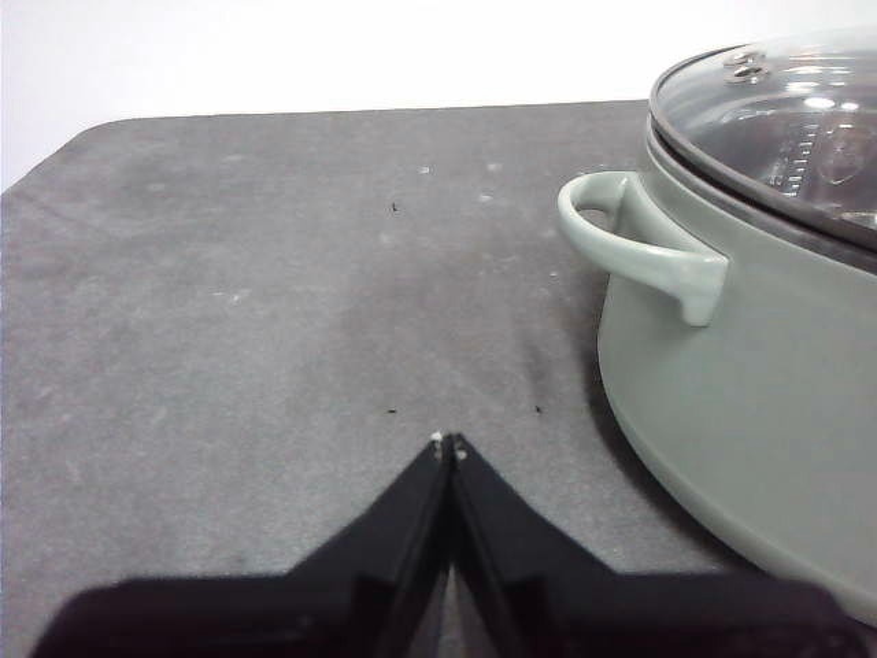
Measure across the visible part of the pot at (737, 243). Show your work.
True span ≈ 19.8 cm
Opposite edges: (717, 51), (717, 535)
Apparent span = 535 - 51 = 484 px
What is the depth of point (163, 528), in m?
0.25
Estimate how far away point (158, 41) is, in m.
0.68
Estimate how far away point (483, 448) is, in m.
0.29
